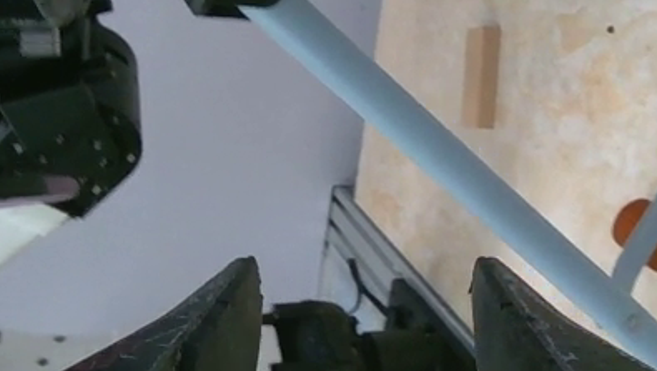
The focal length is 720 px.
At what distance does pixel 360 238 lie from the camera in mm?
785

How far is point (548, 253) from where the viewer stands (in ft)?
0.68

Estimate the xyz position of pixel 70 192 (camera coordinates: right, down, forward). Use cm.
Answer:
(-12.0, 0.3, 34.8)

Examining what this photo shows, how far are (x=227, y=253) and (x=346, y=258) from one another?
0.14 metres

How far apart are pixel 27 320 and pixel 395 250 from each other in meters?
0.41

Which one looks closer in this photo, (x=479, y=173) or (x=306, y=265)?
(x=479, y=173)

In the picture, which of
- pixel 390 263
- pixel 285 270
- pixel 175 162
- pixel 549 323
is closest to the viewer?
pixel 549 323

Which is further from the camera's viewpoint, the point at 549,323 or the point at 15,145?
the point at 15,145

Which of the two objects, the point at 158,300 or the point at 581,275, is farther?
the point at 158,300

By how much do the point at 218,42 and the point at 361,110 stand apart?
598 millimetres

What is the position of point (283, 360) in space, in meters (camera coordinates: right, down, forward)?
(-0.031, 0.126, 0.527)

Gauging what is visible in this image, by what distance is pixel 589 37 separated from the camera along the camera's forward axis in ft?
1.40

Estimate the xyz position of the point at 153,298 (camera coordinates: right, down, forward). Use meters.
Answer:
(-0.196, 0.128, 0.838)

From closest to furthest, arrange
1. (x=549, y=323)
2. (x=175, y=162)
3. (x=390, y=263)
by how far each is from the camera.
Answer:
(x=549, y=323) < (x=390, y=263) < (x=175, y=162)

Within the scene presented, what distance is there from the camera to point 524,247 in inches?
8.12

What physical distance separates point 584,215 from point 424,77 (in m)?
0.25

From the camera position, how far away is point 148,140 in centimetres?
77.5

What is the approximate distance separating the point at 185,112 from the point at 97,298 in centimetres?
23.0

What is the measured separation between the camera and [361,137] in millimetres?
853

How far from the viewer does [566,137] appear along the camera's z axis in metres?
0.45

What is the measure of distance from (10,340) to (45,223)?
0.536 feet

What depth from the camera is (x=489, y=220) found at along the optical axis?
203 mm

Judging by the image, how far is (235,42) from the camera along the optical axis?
0.77 m
